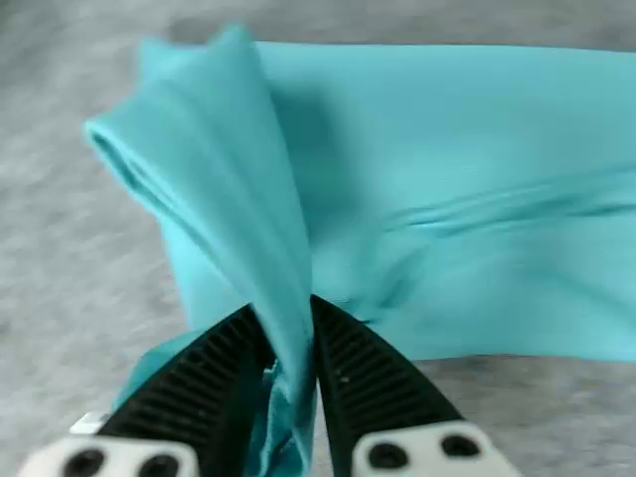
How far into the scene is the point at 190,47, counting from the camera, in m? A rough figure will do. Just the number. 0.17
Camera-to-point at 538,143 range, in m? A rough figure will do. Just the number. 0.17
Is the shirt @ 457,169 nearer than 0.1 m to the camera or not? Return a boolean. false
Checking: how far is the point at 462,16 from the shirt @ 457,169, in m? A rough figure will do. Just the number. 0.05
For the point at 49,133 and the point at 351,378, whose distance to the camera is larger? point at 49,133
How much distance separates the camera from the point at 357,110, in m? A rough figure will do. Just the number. 0.17
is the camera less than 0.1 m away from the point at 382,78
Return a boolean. false
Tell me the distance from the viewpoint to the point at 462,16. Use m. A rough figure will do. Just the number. 0.16
